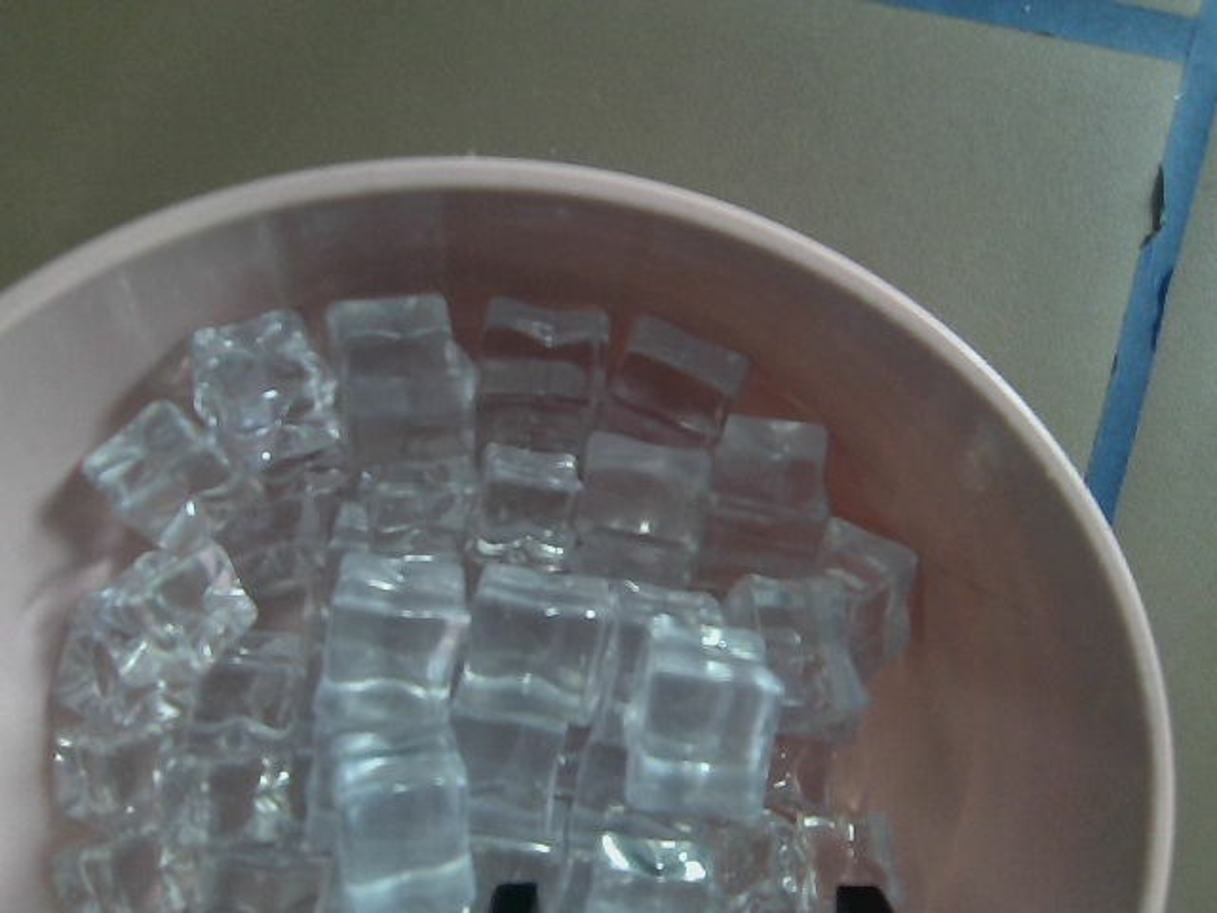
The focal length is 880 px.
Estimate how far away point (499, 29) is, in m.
0.191
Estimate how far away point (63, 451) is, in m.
0.142
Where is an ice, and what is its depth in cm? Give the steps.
Position in the image: (674, 388)
Opposite edges: (616, 368), (725, 412)
Size in pixels = √((725 - 616)² + (412 - 368)²) = 118 px
Actual size ≈ 2.2 cm
Distance = focal length · actual size / size in pixels = 880 · 2.2 / 118 = 16.4 cm
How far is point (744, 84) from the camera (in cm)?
19.8
